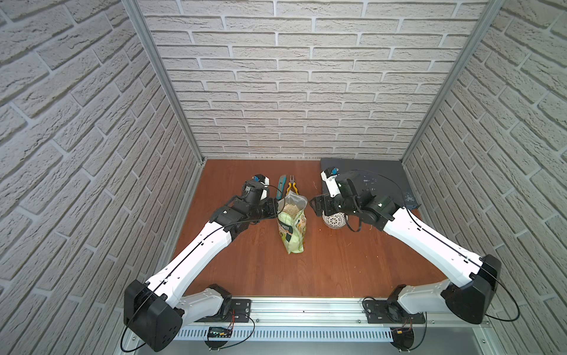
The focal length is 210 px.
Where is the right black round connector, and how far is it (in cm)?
(403, 339), 71.6 cm
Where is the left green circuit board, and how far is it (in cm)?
(213, 332), 73.8 cm
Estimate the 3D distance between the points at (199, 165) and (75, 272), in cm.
78.6
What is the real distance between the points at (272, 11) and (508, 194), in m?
0.962
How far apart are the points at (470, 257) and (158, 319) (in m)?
0.598
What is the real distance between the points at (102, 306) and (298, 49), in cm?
107.0
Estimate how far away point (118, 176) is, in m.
0.673
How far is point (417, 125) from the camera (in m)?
1.090
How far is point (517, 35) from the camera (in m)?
0.640
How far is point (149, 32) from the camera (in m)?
0.778
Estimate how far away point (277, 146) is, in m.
1.209
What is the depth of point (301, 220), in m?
0.830
